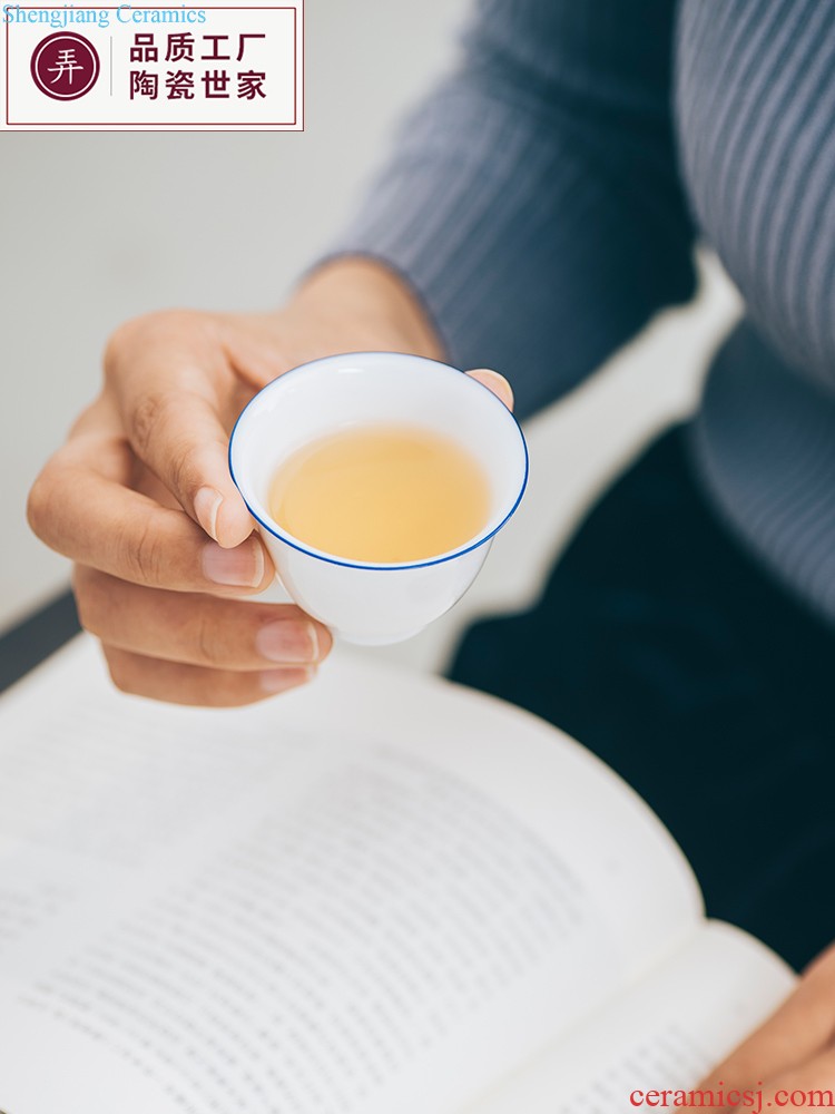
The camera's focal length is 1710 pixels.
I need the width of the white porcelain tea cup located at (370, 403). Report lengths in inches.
2.8 inches or so.
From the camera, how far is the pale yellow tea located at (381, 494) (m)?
0.416 meters, roughly.
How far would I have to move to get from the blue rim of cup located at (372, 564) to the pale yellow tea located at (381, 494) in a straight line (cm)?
I'd say 4.0 centimeters.
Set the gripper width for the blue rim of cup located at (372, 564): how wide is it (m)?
Around 0.066 meters across.
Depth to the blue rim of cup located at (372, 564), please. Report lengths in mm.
Depth: 379 millimeters.
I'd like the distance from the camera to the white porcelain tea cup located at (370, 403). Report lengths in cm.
Close to 42.6 centimeters.
